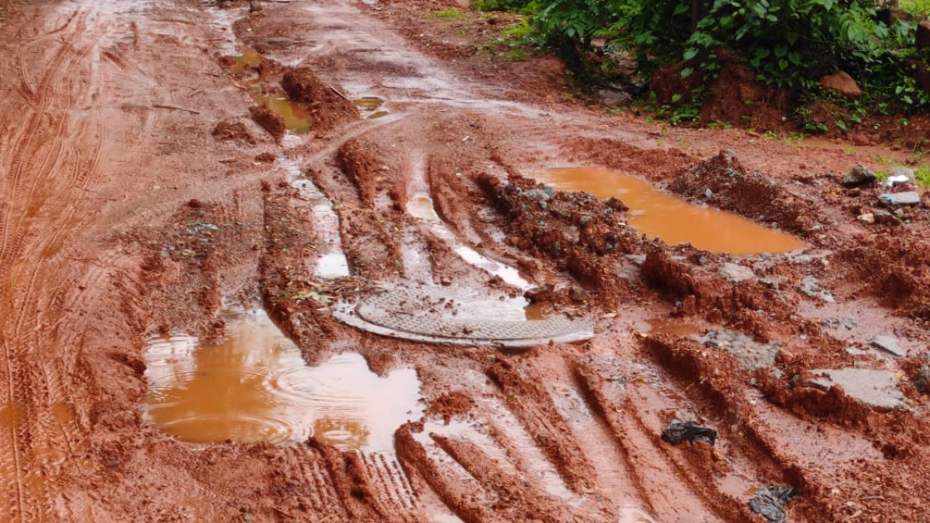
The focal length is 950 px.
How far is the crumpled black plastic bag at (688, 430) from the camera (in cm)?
449.2
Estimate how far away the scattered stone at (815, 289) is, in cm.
589.1
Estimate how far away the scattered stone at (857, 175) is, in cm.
732.0
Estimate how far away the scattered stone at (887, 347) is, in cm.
523.8
